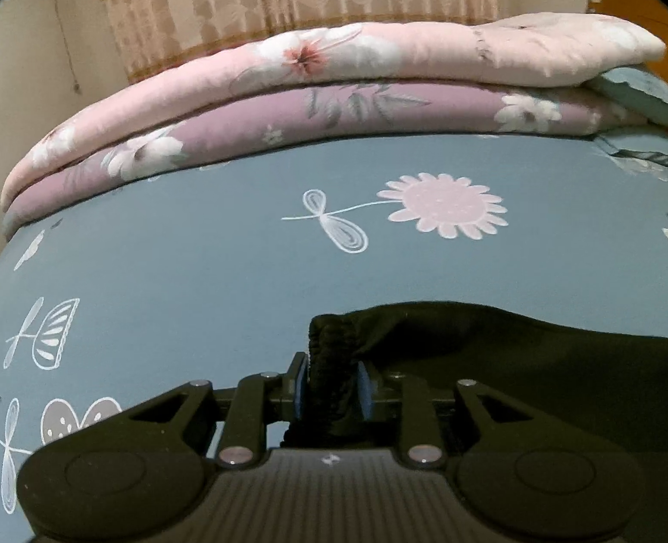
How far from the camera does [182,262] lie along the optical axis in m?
0.34

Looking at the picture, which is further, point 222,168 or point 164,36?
point 164,36

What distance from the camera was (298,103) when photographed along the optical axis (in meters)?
0.50

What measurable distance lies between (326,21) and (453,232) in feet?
6.00

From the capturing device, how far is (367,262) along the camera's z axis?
0.30 m

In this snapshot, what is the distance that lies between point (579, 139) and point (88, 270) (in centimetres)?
95.2

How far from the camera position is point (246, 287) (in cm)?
29.6

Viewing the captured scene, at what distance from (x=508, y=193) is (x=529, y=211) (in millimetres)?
45

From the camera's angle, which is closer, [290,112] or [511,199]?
[511,199]

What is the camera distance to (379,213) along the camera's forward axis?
352mm

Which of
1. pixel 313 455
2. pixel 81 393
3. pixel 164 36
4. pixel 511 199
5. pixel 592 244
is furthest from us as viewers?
pixel 164 36

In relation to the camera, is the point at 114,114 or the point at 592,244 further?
the point at 114,114

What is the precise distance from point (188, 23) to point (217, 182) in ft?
6.03

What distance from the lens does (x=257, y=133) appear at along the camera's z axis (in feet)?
1.71

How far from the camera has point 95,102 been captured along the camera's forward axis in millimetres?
1486

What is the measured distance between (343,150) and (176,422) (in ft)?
1.61

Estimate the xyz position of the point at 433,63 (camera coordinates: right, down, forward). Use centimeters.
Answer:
(17.5, -36.7, 45.7)

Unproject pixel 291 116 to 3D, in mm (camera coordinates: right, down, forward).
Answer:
(-73, -268, 507)

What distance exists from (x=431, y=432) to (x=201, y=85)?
63.1cm

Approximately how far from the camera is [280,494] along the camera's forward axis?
4.8 centimetres

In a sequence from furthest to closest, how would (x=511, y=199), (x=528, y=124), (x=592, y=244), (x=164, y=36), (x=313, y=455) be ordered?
(x=164, y=36)
(x=528, y=124)
(x=511, y=199)
(x=592, y=244)
(x=313, y=455)

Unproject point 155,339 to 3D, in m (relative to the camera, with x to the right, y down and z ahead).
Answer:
(-0.167, 0.062, 0.262)

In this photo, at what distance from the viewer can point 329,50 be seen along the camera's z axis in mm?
459
